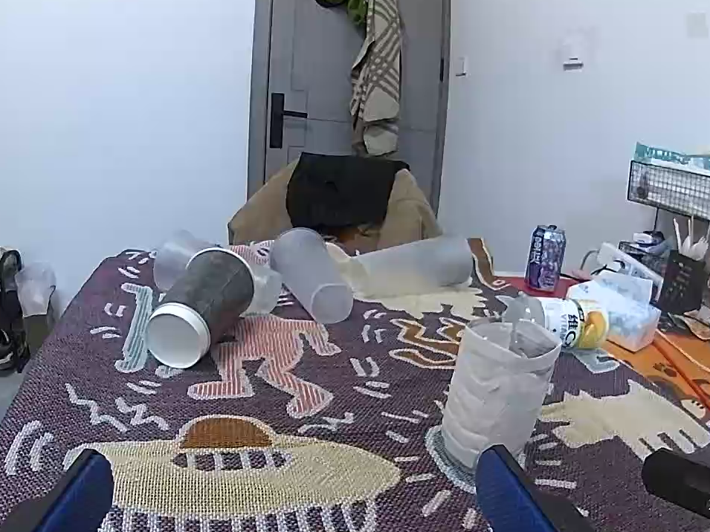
Q: If x were measured leftward from the right edge, which of the purple can seen at (546, 255) and the image centre would have the higher x, the object or the centre?
1) the centre 2) the object
A: 1
Q: Would a person facing the camera need to reach to their left to get the purple can seen at (546, 255)?
1) yes 2) no
A: 1
